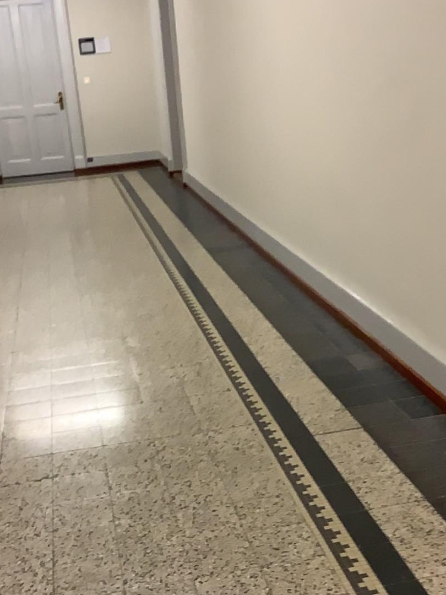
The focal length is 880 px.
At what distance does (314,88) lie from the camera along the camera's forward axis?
15.8 feet

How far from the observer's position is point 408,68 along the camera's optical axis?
11.6 ft

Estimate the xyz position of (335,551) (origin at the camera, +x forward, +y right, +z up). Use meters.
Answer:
(2.59, 0.33, -0.75)

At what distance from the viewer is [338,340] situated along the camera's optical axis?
442 cm

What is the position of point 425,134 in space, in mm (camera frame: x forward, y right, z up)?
(3463, 786, 632)

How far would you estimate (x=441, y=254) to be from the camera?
11.4 feet

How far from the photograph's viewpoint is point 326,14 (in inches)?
177

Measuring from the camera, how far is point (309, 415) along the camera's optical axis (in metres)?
3.56

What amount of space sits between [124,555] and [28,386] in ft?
5.37

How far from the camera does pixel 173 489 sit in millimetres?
3067

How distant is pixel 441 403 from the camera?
3.55 meters

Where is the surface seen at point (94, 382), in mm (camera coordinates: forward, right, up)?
(4121, -601, -398)

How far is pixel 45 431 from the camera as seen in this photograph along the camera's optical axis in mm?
3615
